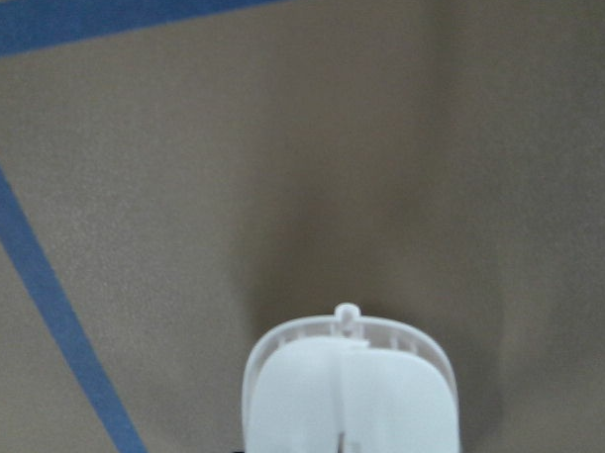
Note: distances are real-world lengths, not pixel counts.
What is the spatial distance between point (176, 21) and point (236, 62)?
0.58 inches

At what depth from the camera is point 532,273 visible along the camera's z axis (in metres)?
0.126

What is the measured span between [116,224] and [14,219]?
0.027 metres

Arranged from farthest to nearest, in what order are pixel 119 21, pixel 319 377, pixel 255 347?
pixel 255 347
pixel 319 377
pixel 119 21

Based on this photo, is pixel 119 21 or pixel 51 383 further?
pixel 51 383

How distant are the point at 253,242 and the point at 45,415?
10.4 cm

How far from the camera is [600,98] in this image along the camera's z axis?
0.103 metres

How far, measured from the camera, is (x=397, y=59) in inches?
3.94

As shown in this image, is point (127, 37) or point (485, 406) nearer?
point (127, 37)

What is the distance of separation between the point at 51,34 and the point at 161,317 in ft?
0.260

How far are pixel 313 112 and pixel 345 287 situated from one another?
0.166 feet

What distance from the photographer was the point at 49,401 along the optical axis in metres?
0.155

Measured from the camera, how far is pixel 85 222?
0.122 m

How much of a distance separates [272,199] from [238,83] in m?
0.030

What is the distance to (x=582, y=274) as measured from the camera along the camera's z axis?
12.6 cm

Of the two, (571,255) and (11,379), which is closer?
(571,255)

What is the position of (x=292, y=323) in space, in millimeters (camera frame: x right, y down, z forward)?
(-3, 29, 136)

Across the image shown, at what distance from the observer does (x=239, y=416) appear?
157 mm

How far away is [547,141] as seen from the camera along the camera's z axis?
108mm

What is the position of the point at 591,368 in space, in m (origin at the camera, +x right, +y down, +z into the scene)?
(0.091, 0.045, 0.143)

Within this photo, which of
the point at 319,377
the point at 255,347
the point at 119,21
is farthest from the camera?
the point at 255,347

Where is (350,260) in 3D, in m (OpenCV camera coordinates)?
(0.013, 0.009, 0.126)

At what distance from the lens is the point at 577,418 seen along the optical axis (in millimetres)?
154
